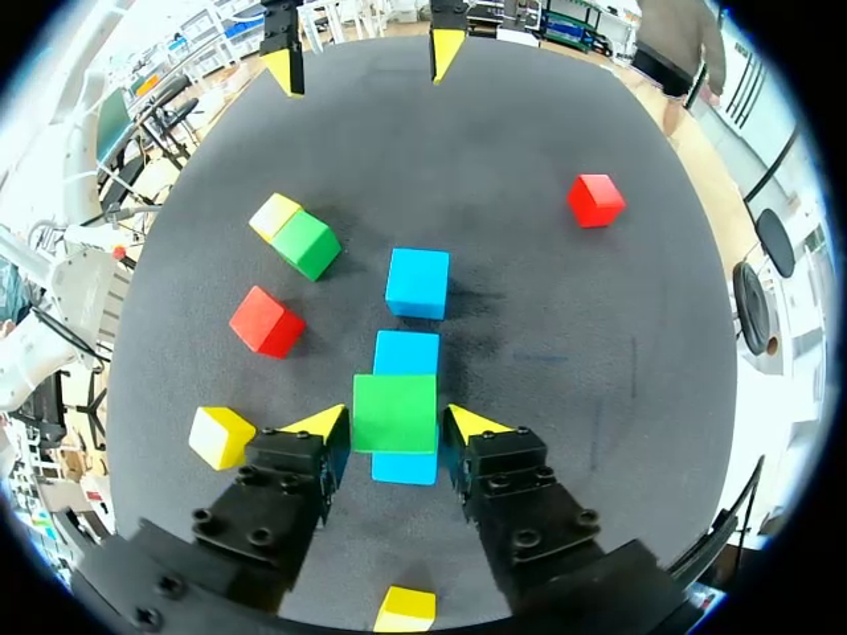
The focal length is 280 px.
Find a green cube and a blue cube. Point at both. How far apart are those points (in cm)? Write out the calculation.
Green cube: at (392, 404), depth ~ 9.3 cm
Blue cube: at (416, 291), depth ~ 14.0 cm
Difference in the image plane ~ 4.2 cm
Depth difference = 14.0 - 9.3 = 4.7 cm
Straight-line distance = sqrt(difference in the image plane**2 + depth difference**2) = sqrt(4.2**2 + 4.7**2) = 6.3 cm
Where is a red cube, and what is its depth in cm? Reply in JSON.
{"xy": [262, 323], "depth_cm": 14.2}
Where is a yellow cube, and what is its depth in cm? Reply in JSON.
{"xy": [219, 437], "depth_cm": 12.3}
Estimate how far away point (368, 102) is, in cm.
24.4
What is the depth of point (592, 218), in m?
0.162
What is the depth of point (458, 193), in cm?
19.1
